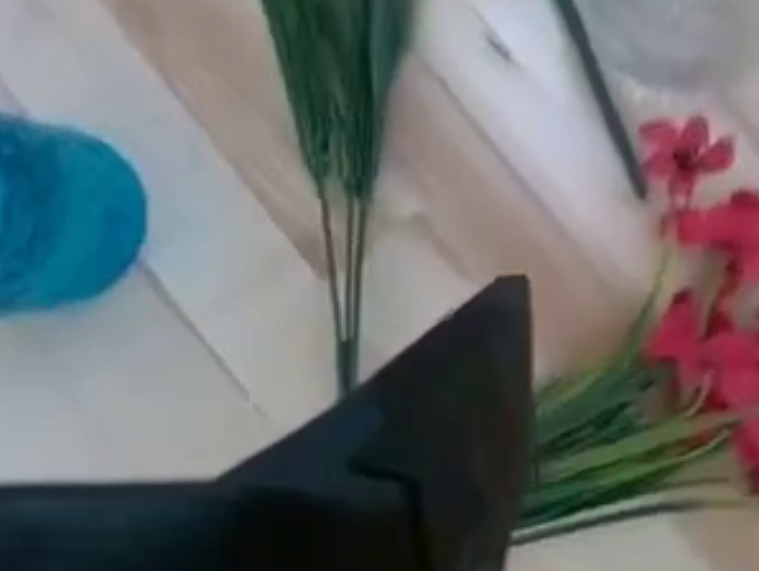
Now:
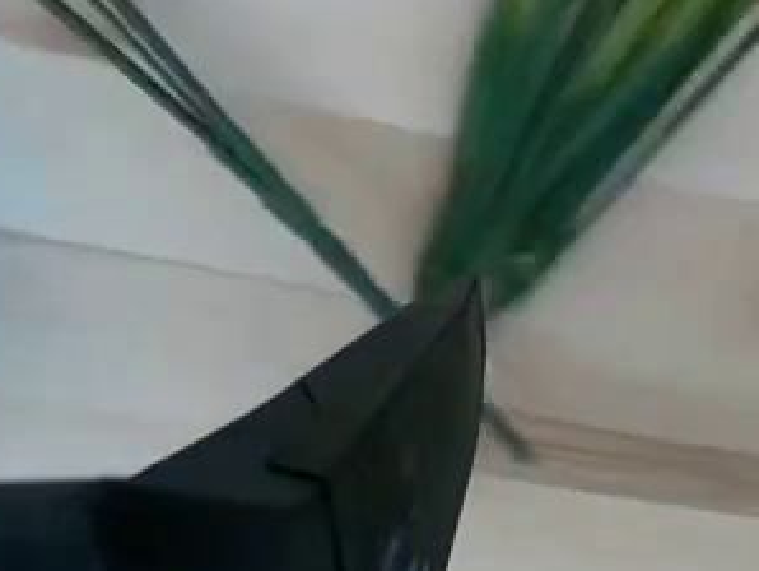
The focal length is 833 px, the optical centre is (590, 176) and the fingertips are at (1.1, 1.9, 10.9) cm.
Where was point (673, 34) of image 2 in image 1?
[605, 482]
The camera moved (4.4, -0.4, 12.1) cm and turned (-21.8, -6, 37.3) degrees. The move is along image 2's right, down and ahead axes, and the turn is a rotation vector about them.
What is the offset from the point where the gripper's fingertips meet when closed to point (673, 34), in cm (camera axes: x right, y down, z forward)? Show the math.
Match in image 1: (605, 482)
Lens distortion: small
With the camera's turn undone = (605, 482) rotated by (21.8, 6, -37.3) degrees = (763, 80)
Shift in x = 763 - 673 = 90 px
Pixels from centre = 763 - 590 = 173 px
Depth = (focal length × move right - pixels from centre × move ahead) / shift = (833 × 4.4 - 173 × 12.1) / 90 = (3665.2 - 2093.3) / 90 = 1571.9 / 90 = 17.5 cm
Right of the camera = (x - centre x) × depth / focal length = (673 - 590) × 17.5 / 833 = 1.7 cm
Down from the camera = (y - centre y) × depth / focal length = (34 - 176) × 17.5 / 833 = -3.0 cm
Offset = (right, down, depth) - fingertips = (1.7, -3.0, 17.5) - (1.1, 1.9, 10.9) = (0.6, -4.9, 6.6) cm
Would the fingertips close on that exact spot? no
